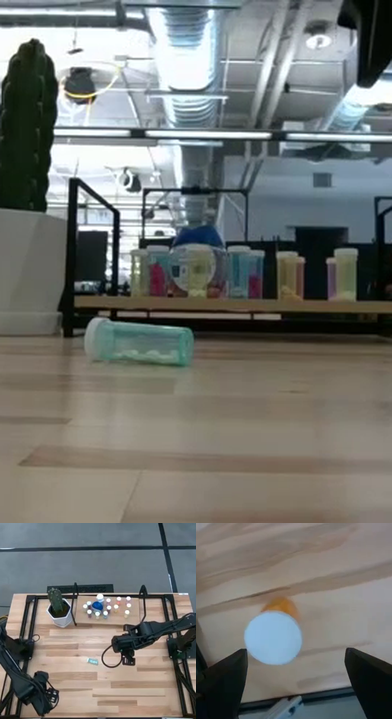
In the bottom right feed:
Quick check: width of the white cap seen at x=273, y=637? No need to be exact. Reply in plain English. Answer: Best guess: 5 cm.
